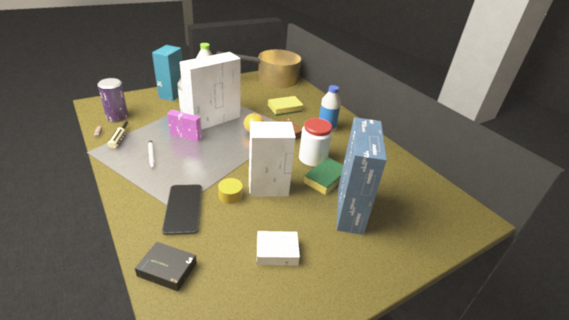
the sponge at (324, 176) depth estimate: 932 millimetres.
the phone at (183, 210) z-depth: 819 millimetres.
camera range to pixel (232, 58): 1065 millimetres.
